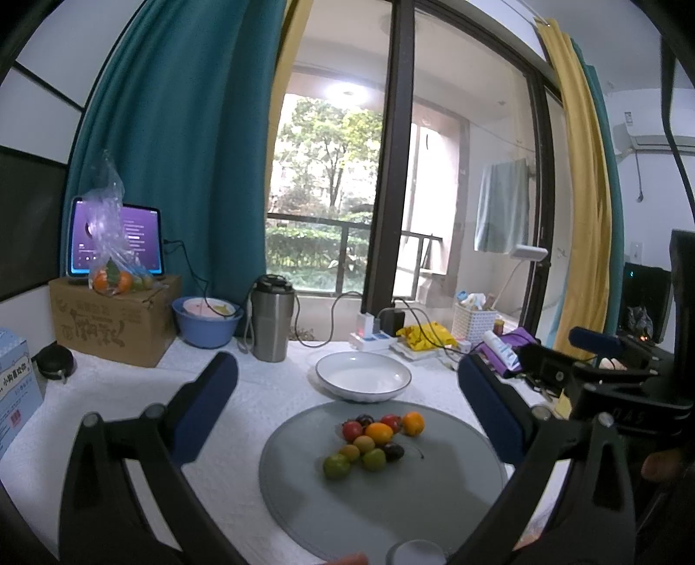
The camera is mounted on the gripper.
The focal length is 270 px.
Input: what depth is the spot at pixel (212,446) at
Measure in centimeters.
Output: 25.2 centimeters
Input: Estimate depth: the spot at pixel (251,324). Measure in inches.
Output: 19.9 inches
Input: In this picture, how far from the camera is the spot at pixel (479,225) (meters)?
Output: 0.936 meters
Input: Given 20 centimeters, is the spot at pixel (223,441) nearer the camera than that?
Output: no
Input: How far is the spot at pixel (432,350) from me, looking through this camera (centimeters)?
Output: 61.5 centimeters
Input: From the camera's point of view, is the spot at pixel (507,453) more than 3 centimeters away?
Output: yes
